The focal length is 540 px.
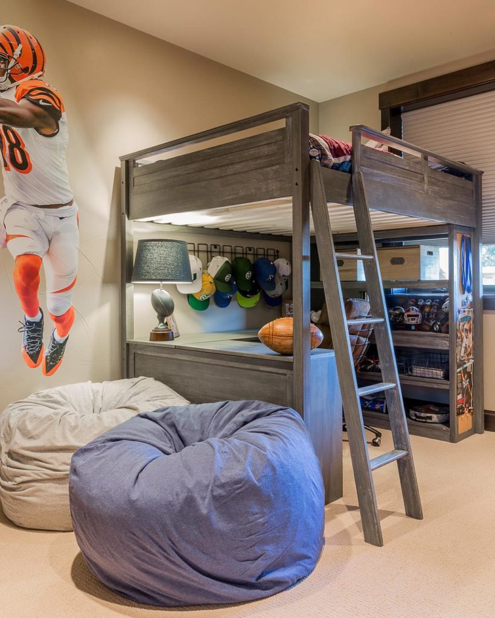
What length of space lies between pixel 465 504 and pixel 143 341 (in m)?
2.06

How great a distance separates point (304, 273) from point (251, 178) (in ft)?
1.88

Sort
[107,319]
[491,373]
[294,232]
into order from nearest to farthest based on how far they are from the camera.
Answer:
[294,232] < [107,319] < [491,373]

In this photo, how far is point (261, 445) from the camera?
205 cm

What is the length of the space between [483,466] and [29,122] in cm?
332

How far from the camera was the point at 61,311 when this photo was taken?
10.6ft

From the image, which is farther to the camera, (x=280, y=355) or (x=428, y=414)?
(x=428, y=414)

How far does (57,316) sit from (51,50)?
5.07 feet

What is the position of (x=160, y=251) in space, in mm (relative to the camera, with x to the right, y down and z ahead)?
(-520, -346, 3252)

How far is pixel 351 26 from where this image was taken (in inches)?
142

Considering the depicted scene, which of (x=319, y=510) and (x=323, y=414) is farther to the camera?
(x=323, y=414)

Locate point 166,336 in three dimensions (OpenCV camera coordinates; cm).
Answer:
(-52, 18, 346)

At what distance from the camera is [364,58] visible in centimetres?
409

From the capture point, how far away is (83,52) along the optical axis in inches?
130

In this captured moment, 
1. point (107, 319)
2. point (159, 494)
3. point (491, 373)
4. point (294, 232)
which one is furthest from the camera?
point (491, 373)

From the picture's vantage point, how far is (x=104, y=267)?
348 cm

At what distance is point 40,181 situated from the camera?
3064mm

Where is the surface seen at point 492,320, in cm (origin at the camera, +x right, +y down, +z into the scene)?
(187, 9, 412)

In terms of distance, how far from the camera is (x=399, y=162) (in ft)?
10.2

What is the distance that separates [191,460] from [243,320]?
2512 millimetres

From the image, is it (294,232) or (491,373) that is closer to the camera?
(294,232)

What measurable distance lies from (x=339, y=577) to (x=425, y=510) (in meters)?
0.81

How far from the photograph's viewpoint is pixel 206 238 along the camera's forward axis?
406 cm
